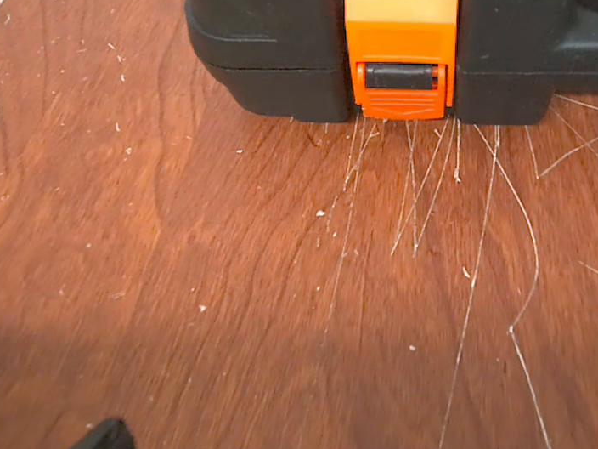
Guess how far the spot at pixel (336, 59) is from the lens. Roughly is fine. Answer: About 0.19 m from the camera.
Need depth of the spot at pixel (577, 129) from the camera. Roughly is fine. Answer: Roughly 0.21 m from the viewpoint.
Checking: how far is the spot at pixel (224, 163) from the spot at pixel (438, 288)? Roughly is fine. Answer: About 0.09 m apart.
Taking depth into account, what's the distance between the spot at pixel (577, 129) and the spot at pixel (355, 242)? Roughly is fine. Answer: About 0.10 m apart.
What is the distance between the camera and the spot at pixel (352, 389)? Roughly is fine. Answer: 0.18 m.
depth of the spot at pixel (438, 288)
Roughly is fine. Answer: Estimated at 0.19 m.
How far does the spot at pixel (437, 365) lie from the point of view of this shot? Roughly is fine. Answer: 0.18 m, roughly.
